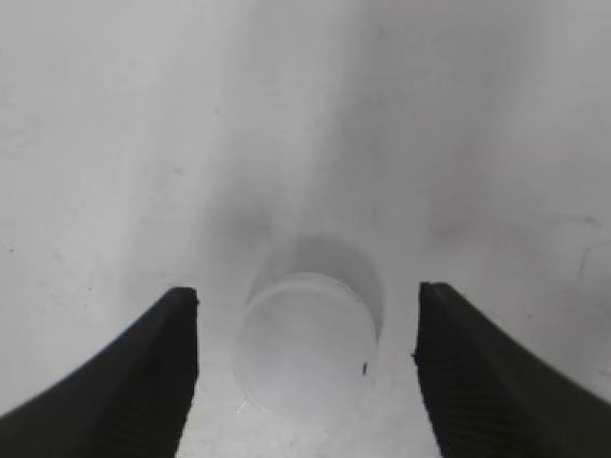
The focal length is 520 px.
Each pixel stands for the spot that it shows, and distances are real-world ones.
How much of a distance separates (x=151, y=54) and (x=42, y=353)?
87 millimetres

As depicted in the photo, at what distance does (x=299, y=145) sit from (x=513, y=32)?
0.196ft

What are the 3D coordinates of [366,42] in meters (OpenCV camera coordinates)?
(0.015, -0.047, 0.132)

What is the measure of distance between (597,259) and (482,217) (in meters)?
0.030

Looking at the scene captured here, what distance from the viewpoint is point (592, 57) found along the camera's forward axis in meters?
0.127

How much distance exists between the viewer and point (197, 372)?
0.122m

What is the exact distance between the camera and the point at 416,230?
13.5 cm

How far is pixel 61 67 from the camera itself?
14.0cm

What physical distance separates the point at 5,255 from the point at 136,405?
0.086m

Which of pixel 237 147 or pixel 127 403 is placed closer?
pixel 127 403

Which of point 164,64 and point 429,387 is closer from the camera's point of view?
point 429,387

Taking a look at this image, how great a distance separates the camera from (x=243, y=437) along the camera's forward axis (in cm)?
14.4

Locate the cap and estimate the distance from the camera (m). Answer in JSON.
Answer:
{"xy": [309, 341], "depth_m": 0.140}

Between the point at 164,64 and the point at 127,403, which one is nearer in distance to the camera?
the point at 127,403

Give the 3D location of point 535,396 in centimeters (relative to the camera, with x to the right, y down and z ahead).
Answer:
(3.3, 2.4, 7.6)

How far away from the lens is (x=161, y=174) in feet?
0.460

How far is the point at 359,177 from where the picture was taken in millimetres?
135

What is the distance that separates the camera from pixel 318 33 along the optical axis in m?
0.133
